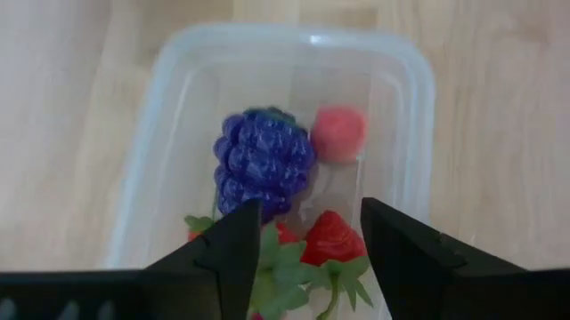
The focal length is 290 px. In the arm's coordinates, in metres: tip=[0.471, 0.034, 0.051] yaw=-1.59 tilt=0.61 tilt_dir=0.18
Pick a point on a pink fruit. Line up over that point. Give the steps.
Pink fruit: at (339, 127)
Spot straight below the gripper: (317, 217)
Offset right in the image ~ 0.012 m
Offset up in the image ~ 0.042 m
Image right, in the arm's axes = (cos(yaw), sin(yaw)) = (cos(-1.59), sin(-1.59)) = (-0.019, -1.000)
Image up, in the arm's axes = (-sin(yaw), cos(yaw)) = (1.000, -0.019)
Move = offset right * image right + offset up * image up = 0.012 * (-0.019, -1.000) + 0.042 * (1.000, -0.019) = (0.042, -0.013) m
Target = tip + move = (0.471, 0.034) + (0.042, -0.013) = (0.513, 0.021) m
Distance to move = sqrt(0.042**2 + (-0.013)**2) = 0.044 m
Lined up already (within 0.02 m)? 0.044 >= 0.02, so no
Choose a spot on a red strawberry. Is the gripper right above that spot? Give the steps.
Red strawberry: at (335, 244)
Spot straight below the gripper: (317, 217)
Offset right in the image ~ 0.008 m
Offset up in the image ~ -0.012 m
Image right, in the arm's axes = (cos(yaw), sin(yaw)) = (cos(-1.59), sin(-1.59)) = (-0.019, -1.000)
Image up, in the arm's axes = (-sin(yaw), cos(yaw)) = (1.000, -0.019)
Move = offset right * image right + offset up * image up = 0.008 * (-0.019, -1.000) + (-0.012) * (1.000, -0.019) = (-0.012, -0.008) m
Target = tip + move = (0.471, 0.034) + (-0.012, -0.008) = (0.459, 0.026) m
Distance to move = sqrt((-0.012)**2 + (-0.008)**2) = 0.014 m
Lined up (within 0.02 m)? 0.014 < 0.02, so yes
